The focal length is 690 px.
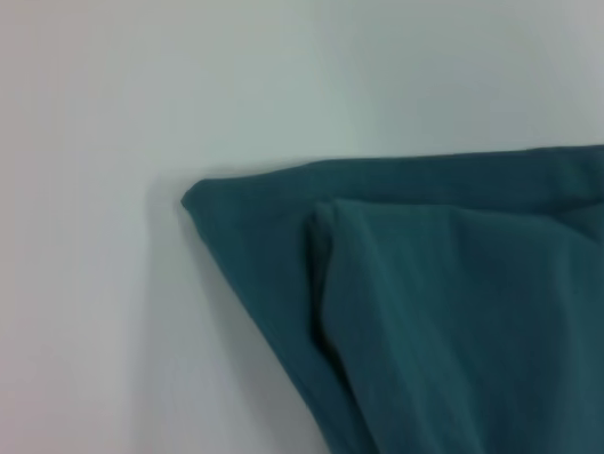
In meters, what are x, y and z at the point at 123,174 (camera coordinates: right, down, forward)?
(-0.064, -0.019, 0.252)

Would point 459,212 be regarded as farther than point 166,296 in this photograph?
Yes

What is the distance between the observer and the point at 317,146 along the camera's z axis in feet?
0.91

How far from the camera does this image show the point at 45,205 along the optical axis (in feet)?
0.79

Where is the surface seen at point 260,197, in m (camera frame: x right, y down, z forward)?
(-0.015, -0.011, 0.257)

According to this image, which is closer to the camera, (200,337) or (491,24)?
(200,337)

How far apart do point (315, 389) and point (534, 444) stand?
7.6 centimetres

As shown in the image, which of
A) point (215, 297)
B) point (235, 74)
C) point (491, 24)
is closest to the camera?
point (215, 297)

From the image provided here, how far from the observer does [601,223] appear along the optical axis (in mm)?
281

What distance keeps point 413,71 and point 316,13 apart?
49mm

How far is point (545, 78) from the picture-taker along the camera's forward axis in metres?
0.33

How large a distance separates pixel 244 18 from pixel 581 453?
210mm

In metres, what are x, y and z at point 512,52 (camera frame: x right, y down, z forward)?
(0.098, -0.081, 0.327)

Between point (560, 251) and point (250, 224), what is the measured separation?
0.12 metres

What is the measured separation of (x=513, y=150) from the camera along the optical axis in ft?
0.99

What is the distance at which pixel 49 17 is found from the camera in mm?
270

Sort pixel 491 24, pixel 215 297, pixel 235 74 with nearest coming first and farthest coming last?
pixel 215 297
pixel 235 74
pixel 491 24

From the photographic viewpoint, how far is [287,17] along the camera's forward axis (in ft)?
0.98

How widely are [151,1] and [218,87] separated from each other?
4.7cm

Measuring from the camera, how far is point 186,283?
0.791 ft

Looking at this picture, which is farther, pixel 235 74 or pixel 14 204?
pixel 235 74

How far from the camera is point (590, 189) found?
0.30 metres

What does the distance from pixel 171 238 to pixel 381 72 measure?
0.393 feet
